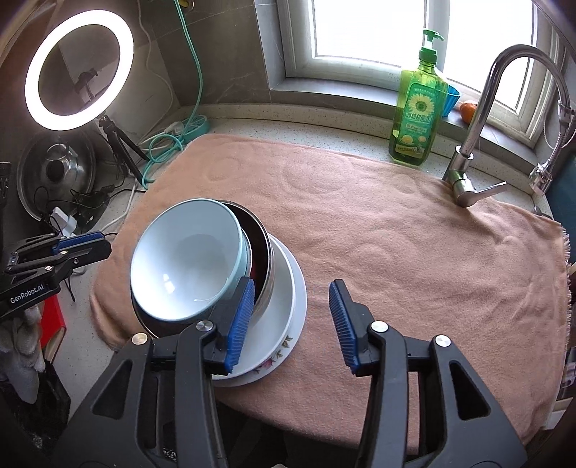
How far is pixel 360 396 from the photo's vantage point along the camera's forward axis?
0.599 feet

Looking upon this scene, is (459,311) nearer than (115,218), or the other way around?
(459,311)

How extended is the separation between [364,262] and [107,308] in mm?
414

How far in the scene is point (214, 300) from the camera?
135 millimetres

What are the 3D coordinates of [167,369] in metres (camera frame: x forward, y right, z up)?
(0.062, -0.047, -0.054)

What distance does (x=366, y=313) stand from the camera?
8.7 cm

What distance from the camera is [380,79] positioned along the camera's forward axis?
0.445 meters

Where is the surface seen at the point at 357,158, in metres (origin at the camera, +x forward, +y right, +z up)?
(0.381, 0.124, 0.127)

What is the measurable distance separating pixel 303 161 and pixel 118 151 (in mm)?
436

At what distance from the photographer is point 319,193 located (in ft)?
1.112

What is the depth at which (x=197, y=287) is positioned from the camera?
18.0cm

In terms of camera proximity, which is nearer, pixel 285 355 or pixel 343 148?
pixel 285 355

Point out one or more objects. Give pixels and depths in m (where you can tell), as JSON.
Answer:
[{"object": "pink towel", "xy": [378, 230], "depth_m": 0.291}, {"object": "chrome faucet", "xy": [482, 119]}, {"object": "floral plate", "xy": [284, 326], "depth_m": 0.186}, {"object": "ring light", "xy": [77, 72]}, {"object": "steel bowl", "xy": [265, 248], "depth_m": 0.169}, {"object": "pale blue bowl", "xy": [187, 252], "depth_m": 0.192}]

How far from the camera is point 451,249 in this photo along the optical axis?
0.260 meters

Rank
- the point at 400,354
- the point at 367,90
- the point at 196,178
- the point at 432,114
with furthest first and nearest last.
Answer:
1. the point at 367,90
2. the point at 196,178
3. the point at 432,114
4. the point at 400,354

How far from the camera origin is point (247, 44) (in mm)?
384

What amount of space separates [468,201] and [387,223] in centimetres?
16.1

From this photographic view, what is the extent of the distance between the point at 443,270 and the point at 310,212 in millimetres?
208
